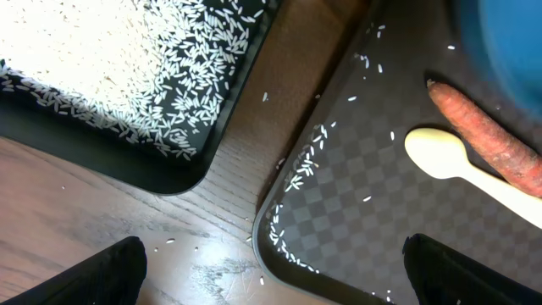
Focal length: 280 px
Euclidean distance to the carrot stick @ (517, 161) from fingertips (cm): 19.9
